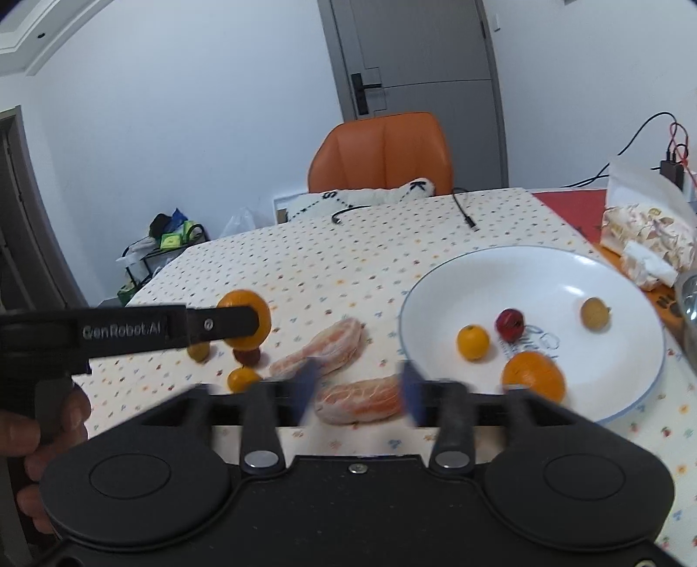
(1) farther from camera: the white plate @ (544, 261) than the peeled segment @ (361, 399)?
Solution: yes
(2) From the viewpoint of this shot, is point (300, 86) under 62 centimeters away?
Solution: no
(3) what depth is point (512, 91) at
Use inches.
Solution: I'd estimate 51.3 inches.
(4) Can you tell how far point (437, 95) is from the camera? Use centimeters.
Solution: The depth is 149.6 centimeters.
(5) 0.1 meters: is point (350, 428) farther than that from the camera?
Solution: yes
